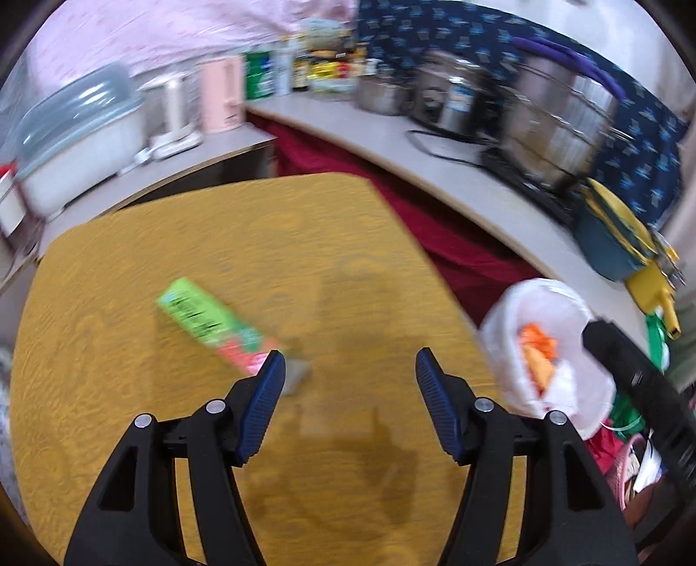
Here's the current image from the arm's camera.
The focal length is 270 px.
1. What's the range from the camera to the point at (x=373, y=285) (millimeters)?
approx. 325 millimeters
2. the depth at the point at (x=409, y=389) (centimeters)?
approx. 24.8 centimeters
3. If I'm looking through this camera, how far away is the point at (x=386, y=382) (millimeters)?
approx. 250 millimeters
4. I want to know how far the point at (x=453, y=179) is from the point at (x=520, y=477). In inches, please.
approx. 20.2 inches
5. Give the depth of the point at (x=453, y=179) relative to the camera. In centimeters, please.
approx. 48.2 centimeters
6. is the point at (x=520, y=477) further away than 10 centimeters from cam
yes
